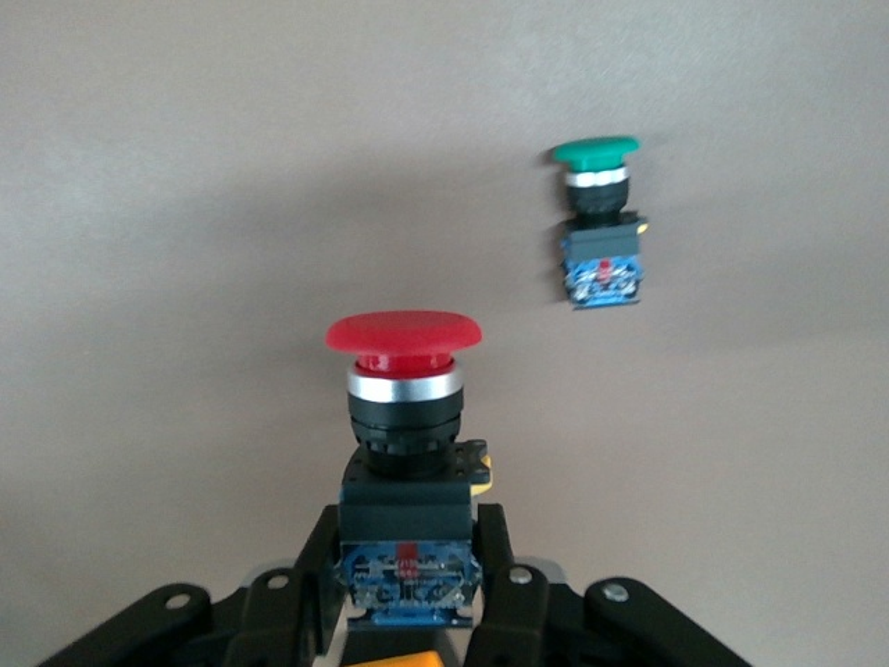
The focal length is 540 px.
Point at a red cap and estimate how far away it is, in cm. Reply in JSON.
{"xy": [396, 343], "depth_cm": 13.1}
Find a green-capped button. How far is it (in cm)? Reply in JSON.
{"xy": [600, 153], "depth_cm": 24.0}
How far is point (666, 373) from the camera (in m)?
0.302
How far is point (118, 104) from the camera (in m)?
0.271
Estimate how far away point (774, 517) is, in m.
0.330
